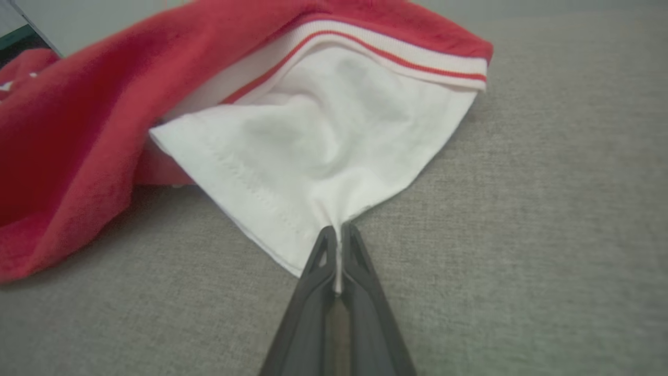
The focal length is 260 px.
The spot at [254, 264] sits 10.5 centimeters from the camera.
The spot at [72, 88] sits 9.4 centimeters from the camera.
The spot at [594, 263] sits 7.4 centimeters from the camera.
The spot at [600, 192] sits 8.7 centimeters from the camera.
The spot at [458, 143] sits 11.7 centimeters from the camera.
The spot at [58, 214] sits 10.7 centimeters from the camera.
